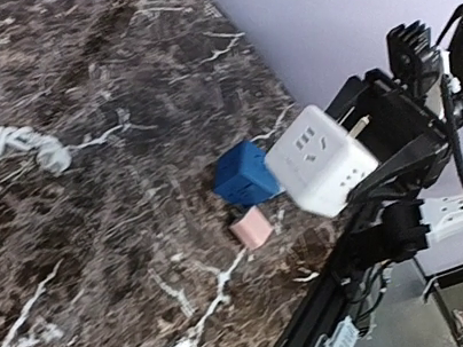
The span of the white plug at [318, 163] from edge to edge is 63 mm.
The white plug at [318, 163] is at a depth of 256 mm.
